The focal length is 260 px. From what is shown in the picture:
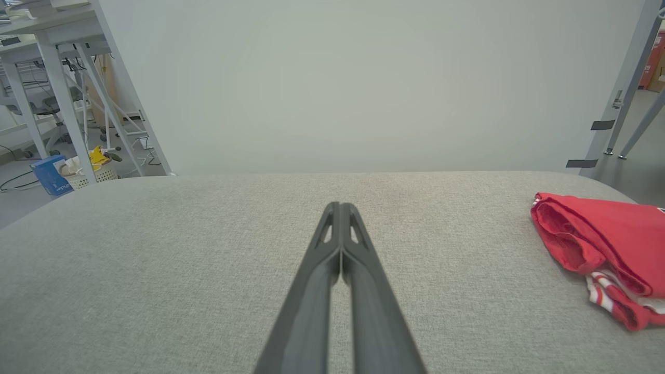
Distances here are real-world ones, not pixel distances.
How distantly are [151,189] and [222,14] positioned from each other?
1.371 ft

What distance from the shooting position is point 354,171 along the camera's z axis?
2.316 feet

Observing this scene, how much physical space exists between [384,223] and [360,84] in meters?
0.39

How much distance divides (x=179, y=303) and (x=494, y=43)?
0.67m

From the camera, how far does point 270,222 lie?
34.4 cm

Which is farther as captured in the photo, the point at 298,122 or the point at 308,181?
the point at 298,122

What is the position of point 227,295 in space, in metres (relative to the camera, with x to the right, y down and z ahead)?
(-0.101, 0.107, 0.250)

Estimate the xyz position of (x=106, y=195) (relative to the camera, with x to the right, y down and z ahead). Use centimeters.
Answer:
(-43.3, 1.7, 48.3)

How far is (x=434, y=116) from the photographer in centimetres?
59.0

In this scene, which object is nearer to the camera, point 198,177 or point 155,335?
point 155,335

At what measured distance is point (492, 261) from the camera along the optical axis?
25.7 centimetres

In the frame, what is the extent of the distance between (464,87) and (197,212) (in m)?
0.57

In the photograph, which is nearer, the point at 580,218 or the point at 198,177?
the point at 580,218

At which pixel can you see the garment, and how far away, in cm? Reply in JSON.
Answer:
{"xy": [607, 243], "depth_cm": 21.4}

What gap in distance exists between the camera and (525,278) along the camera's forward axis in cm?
23.6

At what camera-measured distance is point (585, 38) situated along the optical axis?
45.9cm

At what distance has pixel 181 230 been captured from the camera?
34.5 centimetres

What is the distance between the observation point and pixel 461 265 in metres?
0.26
